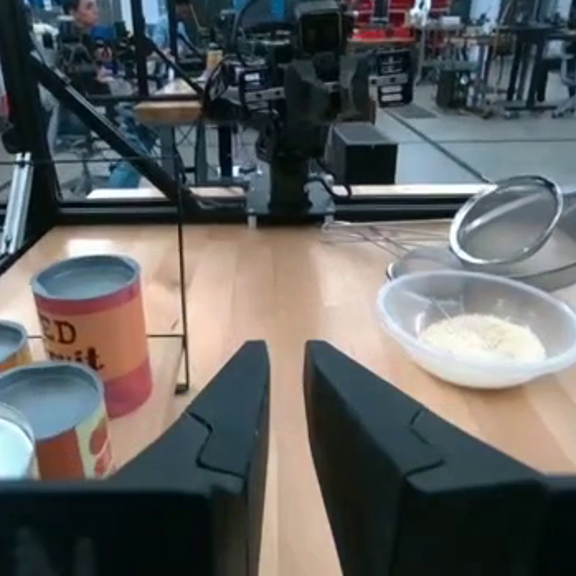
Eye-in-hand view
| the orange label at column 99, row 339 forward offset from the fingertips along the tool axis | 17 centimetres |
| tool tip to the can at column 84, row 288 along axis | 20 centimetres |
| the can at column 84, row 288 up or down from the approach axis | Down |
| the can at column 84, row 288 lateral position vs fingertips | Left by 11 centimetres |
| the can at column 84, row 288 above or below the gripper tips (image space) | Above |
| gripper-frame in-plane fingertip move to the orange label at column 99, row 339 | Left by 9 centimetres; down by 8 centimetres |
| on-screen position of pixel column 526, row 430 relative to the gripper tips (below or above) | Below |
